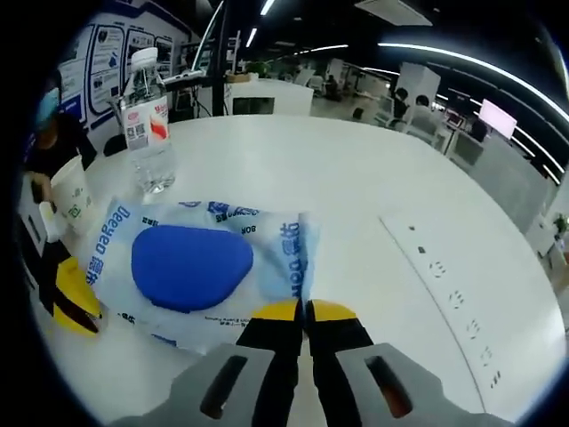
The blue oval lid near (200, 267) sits 12.3cm from the camera.
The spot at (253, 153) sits 29.5cm from the camera.
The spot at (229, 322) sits 10.4cm from the camera.
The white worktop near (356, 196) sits 24.3cm from the camera.
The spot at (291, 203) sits 21.3cm from the camera.
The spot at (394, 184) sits 29.0cm from the camera.
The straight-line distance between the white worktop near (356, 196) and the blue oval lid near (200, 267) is 20.1cm.
